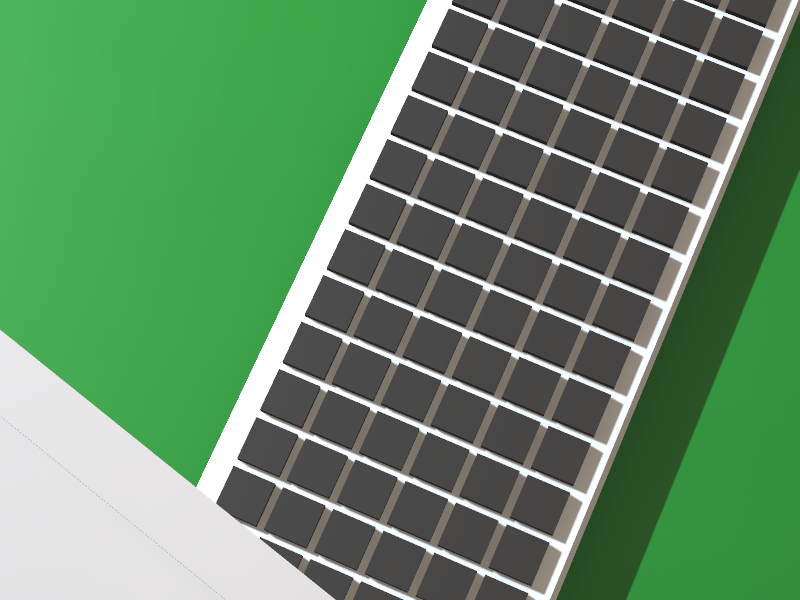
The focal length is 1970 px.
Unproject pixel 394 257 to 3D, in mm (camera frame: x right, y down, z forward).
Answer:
(-2, -15, 707)

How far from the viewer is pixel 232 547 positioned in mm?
283

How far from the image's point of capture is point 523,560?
0.675 m

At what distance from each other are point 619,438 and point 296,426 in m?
0.113

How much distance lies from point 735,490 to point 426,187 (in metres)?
0.155

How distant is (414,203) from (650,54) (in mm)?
106

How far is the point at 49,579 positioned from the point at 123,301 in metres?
0.443

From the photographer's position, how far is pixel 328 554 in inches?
26.60

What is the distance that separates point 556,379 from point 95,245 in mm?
177

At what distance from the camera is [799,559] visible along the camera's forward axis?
0.691 m

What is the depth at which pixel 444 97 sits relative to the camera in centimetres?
72.5

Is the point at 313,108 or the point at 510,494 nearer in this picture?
the point at 510,494

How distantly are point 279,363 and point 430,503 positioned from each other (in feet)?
0.242

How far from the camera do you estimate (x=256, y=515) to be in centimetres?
68.0

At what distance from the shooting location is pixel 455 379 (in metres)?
0.696

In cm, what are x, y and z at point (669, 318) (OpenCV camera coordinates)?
(9.6, 0.7, 70.4)

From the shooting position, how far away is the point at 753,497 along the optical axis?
0.698m

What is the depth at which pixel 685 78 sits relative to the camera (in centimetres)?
72.7

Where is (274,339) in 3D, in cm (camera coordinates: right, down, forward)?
(-4.5, 1.4, 70.1)
